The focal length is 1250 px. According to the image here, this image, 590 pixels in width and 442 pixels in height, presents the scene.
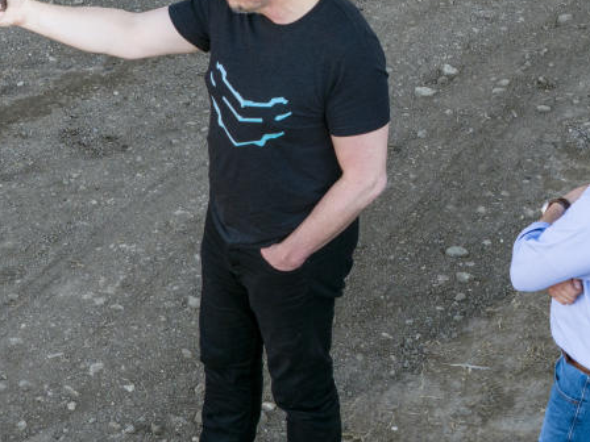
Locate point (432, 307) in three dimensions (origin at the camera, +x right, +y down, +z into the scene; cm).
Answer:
(61, 39, 556)

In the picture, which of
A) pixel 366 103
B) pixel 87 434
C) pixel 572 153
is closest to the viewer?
pixel 366 103

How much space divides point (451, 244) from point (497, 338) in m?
0.65

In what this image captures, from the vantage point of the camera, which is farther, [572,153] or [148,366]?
[572,153]

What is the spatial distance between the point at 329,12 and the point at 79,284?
250 cm

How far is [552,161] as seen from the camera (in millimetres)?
6342

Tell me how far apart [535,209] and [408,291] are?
87cm

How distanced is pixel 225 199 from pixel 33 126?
2.96 meters

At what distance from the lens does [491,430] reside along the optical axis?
4.96 meters

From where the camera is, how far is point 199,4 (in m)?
3.77

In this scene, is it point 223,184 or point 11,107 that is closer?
point 223,184

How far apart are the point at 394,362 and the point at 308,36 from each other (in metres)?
2.14

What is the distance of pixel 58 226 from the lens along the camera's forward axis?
5948 millimetres

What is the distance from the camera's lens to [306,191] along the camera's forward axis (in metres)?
3.75

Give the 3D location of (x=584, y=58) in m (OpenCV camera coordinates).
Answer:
(1.67, -0.94, 7.10)

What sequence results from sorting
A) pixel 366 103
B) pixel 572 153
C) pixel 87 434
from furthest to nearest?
pixel 572 153 → pixel 87 434 → pixel 366 103

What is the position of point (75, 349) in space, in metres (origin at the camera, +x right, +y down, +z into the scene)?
(-0.92, 0.54, 5.32)

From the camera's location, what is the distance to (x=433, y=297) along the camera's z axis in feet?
18.4

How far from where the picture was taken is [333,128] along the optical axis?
357 cm

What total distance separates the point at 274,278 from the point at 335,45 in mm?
779

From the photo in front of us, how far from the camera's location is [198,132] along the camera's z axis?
6528mm

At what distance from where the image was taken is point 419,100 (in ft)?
22.2

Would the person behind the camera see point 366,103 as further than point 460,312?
No
